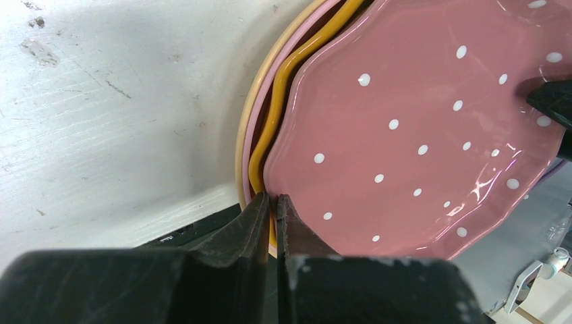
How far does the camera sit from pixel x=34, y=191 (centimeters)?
13.3 centimeters

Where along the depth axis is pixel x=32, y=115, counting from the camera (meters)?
0.121 meters

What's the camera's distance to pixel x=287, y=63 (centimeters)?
12.2 centimeters

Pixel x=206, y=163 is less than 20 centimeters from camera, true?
yes

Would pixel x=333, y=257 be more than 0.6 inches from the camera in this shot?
yes

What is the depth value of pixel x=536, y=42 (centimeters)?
15.8 centimeters

